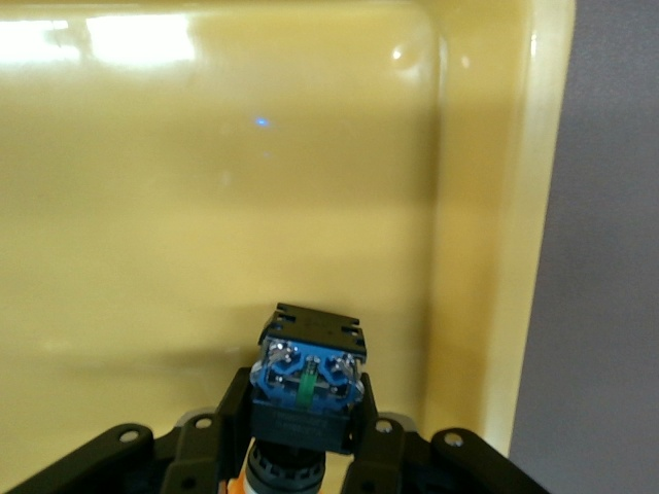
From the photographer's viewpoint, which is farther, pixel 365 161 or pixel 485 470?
pixel 365 161

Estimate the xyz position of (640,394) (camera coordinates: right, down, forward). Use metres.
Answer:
(0.151, 0.071, 0.193)

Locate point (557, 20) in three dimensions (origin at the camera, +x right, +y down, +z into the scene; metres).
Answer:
(0.059, -0.060, 0.104)

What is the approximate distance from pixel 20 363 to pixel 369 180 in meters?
0.147

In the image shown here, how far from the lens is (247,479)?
5.63 inches

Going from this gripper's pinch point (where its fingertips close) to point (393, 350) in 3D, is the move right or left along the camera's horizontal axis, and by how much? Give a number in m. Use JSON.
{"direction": "right", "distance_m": 0.037}

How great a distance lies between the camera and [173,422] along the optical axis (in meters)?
0.165

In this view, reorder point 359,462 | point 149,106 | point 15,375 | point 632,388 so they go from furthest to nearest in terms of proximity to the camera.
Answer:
1. point 632,388
2. point 15,375
3. point 149,106
4. point 359,462

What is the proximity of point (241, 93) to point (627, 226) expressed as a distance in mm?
158

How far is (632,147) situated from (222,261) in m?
0.160

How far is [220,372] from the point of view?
160 millimetres

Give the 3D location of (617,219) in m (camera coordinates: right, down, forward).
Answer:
(0.115, -0.012, 0.159)

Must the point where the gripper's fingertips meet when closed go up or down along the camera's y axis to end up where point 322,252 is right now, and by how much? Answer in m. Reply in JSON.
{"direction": "up", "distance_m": 0.058}

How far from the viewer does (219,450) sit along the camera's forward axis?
0.340 feet

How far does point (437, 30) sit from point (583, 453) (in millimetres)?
213

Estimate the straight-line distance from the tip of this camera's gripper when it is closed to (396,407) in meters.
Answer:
0.043

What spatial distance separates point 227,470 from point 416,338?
87 mm

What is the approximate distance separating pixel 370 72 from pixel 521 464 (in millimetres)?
199

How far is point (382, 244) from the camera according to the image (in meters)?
0.150

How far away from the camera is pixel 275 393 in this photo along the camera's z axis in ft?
0.427

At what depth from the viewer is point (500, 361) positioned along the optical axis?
142 mm

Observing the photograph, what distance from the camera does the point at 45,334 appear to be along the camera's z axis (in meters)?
0.146

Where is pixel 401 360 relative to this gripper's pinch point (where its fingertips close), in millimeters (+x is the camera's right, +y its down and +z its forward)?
(40, -12, 5)

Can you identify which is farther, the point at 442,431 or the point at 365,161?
the point at 365,161

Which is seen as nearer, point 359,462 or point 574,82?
point 359,462

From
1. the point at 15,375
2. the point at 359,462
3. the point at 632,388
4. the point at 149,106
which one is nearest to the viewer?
the point at 359,462

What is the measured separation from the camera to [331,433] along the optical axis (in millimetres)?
132
